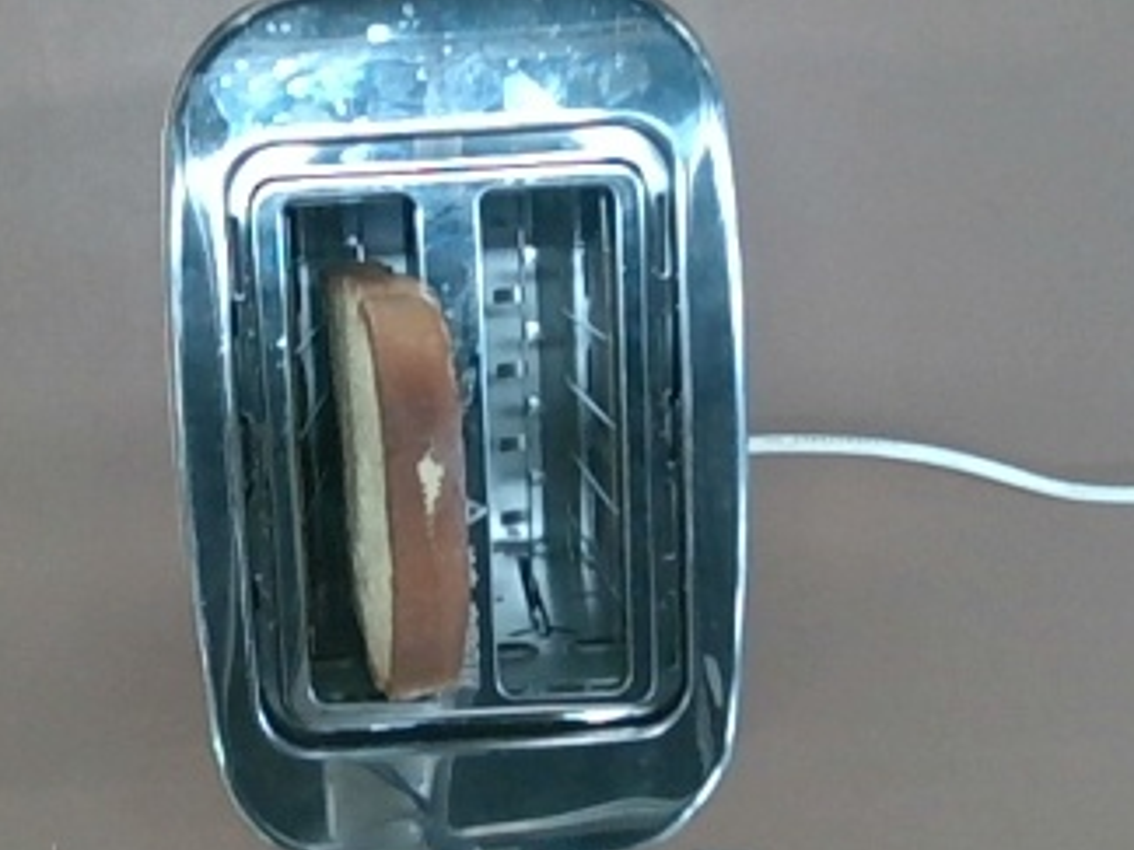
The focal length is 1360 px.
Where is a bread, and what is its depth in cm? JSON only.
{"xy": [407, 484], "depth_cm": 31.0}
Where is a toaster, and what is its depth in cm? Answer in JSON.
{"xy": [456, 428], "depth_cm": 31.3}
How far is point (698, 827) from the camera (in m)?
0.57
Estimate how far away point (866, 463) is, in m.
0.55
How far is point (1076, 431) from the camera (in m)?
0.55
